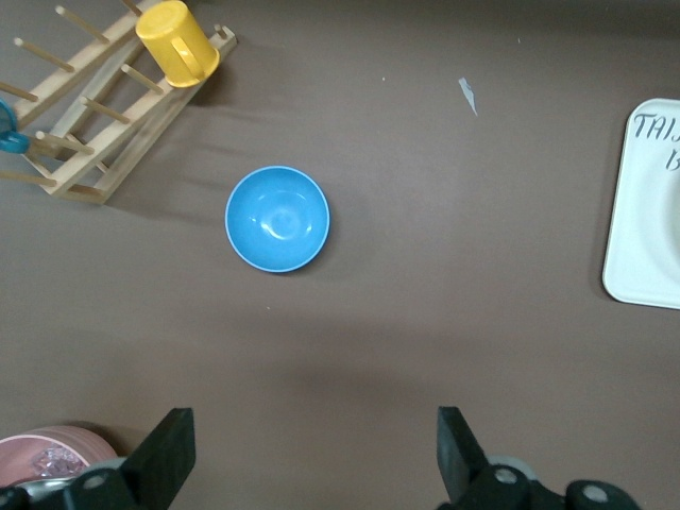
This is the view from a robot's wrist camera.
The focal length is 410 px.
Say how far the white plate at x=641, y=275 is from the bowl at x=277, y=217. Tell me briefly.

The distance from the white plate at x=641, y=275 to the bowl at x=277, y=217 is 48.6 cm.

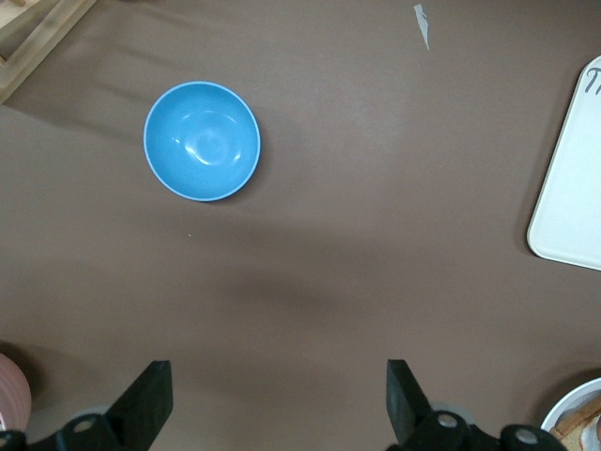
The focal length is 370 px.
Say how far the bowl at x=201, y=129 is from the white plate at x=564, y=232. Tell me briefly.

The distance from the bowl at x=201, y=129 to the white plate at x=564, y=232 is 49.4 cm.

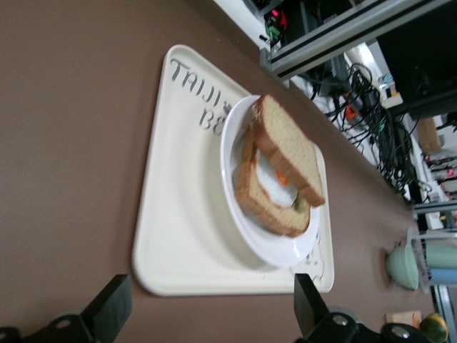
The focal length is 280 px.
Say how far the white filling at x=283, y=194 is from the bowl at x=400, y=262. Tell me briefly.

The distance from the white filling at x=283, y=194 to the bowl at x=400, y=262 is 60.7 cm.

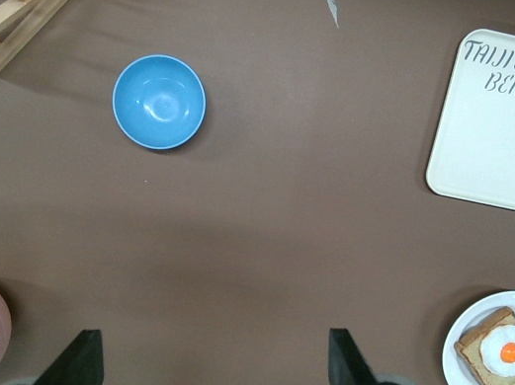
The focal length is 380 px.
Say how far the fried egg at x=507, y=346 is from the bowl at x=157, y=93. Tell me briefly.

The distance from the fried egg at x=507, y=346 to the bowl at x=157, y=93 is 69.4 cm.

